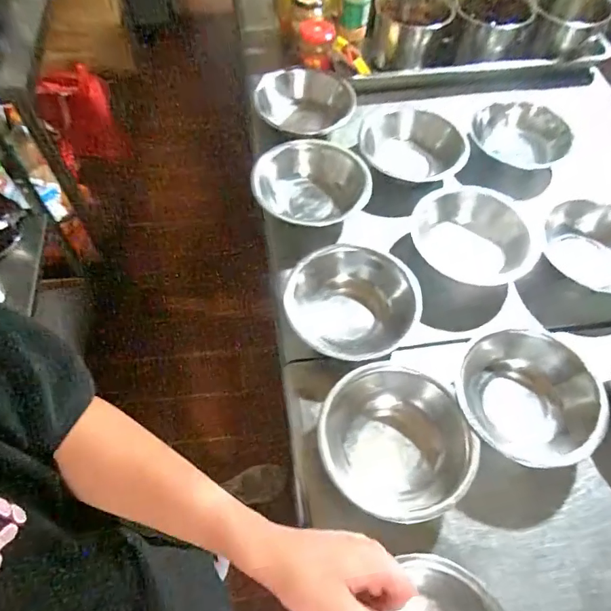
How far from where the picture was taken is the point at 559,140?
843 millimetres

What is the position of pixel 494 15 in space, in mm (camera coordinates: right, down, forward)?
(377, -574, 970)

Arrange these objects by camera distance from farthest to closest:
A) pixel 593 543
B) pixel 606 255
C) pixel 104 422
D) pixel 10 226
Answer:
pixel 10 226
pixel 606 255
pixel 593 543
pixel 104 422

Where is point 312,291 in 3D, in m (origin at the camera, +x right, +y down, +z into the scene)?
(0.009, -0.018, 0.716)

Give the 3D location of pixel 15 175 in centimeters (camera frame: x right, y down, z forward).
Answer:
(-75.3, -33.0, 119.8)

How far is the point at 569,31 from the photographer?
926mm

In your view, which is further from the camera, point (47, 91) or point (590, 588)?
point (47, 91)

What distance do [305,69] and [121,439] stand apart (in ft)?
2.764

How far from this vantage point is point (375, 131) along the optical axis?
863mm

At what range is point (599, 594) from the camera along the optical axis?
52.1 centimetres

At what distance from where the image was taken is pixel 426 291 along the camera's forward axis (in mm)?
764

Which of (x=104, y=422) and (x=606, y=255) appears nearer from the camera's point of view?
(x=104, y=422)

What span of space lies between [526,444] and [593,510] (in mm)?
114

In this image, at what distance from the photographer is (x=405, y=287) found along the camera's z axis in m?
0.629

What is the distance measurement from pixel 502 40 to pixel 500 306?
56.2 centimetres

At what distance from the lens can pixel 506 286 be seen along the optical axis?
2.347 feet

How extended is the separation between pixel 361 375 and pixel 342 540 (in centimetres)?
29.1

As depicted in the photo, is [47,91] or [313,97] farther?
[47,91]

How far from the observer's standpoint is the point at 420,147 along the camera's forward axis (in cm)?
89.9

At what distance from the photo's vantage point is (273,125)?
96.5 cm

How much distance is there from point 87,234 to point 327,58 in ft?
3.384

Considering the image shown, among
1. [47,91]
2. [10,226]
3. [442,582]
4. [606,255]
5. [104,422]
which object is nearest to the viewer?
[104,422]

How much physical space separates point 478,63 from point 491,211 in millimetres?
385
